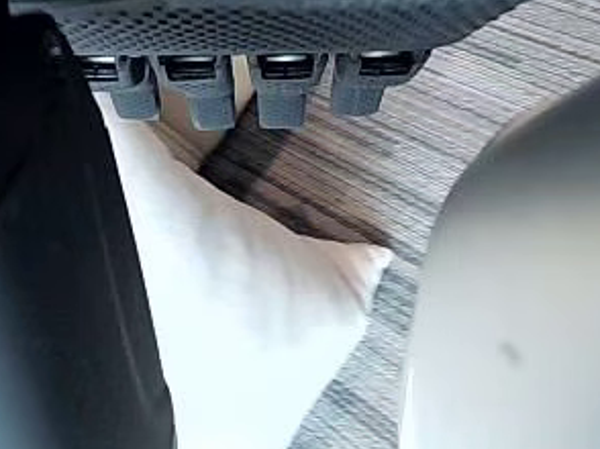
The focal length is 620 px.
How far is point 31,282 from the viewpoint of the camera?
0.170 ft

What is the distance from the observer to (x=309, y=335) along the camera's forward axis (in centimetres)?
52.8

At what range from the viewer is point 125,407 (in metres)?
0.069

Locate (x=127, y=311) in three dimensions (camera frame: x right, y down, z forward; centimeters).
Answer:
(-2.0, 1.0, 7.1)

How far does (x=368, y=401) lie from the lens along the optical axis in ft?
2.034

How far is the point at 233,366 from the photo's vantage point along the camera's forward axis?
0.460 m

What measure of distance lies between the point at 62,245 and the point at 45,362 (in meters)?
0.011

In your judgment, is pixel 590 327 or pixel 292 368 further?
pixel 292 368

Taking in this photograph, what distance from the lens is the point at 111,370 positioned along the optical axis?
65 millimetres

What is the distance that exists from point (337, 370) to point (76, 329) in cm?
59.5

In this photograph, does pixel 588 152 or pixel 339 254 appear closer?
pixel 588 152

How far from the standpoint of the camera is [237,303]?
44.5cm

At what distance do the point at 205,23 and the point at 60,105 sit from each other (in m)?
0.024

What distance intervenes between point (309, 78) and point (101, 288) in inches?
2.53

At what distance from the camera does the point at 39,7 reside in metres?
0.061

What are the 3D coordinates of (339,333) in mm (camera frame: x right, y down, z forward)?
(35, 99, 565)

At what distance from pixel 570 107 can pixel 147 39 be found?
4.9cm

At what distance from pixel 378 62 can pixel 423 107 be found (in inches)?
22.28

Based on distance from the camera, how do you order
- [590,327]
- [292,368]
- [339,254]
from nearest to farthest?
[590,327] < [292,368] < [339,254]

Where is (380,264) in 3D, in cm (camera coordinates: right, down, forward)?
(8.0, 4.0, 63.5)

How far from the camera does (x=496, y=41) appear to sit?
0.641 meters

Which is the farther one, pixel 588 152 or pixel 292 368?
pixel 292 368

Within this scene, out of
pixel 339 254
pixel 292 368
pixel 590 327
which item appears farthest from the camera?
pixel 339 254
